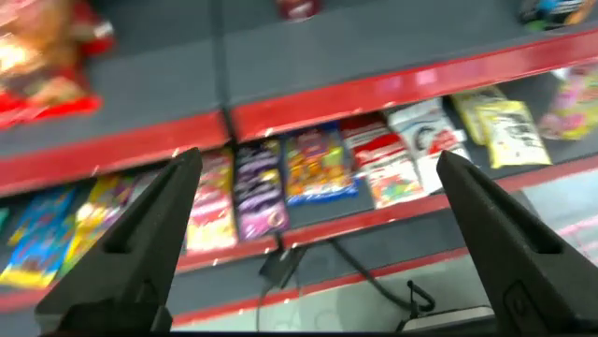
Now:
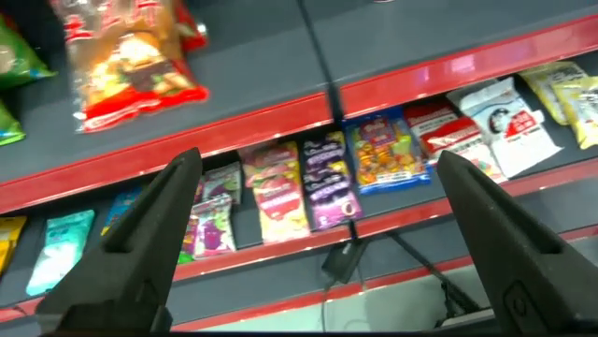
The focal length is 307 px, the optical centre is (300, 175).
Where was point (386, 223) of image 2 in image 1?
[314, 233]
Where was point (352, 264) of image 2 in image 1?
[289, 271]
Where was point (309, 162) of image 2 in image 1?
[241, 170]
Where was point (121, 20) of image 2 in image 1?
out of view
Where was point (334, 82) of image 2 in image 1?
[227, 104]
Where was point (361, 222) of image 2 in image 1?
[288, 232]
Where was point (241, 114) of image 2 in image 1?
[131, 129]
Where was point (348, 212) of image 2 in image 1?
[276, 222]
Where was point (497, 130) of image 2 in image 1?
[421, 147]
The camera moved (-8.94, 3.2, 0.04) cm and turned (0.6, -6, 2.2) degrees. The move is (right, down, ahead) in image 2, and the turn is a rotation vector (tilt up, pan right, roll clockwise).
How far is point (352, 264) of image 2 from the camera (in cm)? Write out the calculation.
Match in image 1: (289, 271)
Lens distortion: small
Without the rotation = (289, 271) rotated by (-0.6, 6, -2.2) degrees = (325, 275)
Shift in x = 325 - 352 = -27 px
Pixels from centre = 325 - 300 = 25 px
Depth = (focal length * move right - pixels from centre * move ahead) / shift = (307 * (-8.94) - 25 * 0.04) / (-27) = (-2744.58 - 1) / (-27) = -2745.58 / (-27) = 101.7 cm
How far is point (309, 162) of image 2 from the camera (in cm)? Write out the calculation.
Match in image 1: (241, 170)
Lens distortion: small
Without the rotation = (241, 170) rotated by (-0.6, 6, -2.2) degrees = (274, 175)
Shift in x = 274 - 309 = -35 px
Pixels from centre = 274 - 300 = -26 px
Depth = (focal length * move right - pixels from centre * move ahead) / shift = (307 * (-8.94) - (-26) * 0.04) / (-35) = (-2744.58 - (-1.04)) / (-35) = -2743.54 / (-35) = 78.4 cm
